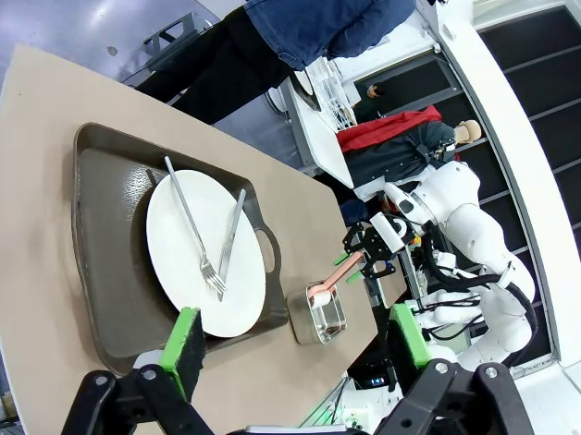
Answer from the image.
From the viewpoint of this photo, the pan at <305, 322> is 625 mm away.
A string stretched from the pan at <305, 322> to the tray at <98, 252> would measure 417 mm.
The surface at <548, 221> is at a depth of 3536 mm.
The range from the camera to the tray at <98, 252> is 326 mm.
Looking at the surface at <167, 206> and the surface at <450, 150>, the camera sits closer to the surface at <167, 206>.
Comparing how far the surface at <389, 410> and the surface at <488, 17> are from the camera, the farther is the surface at <488, 17>.
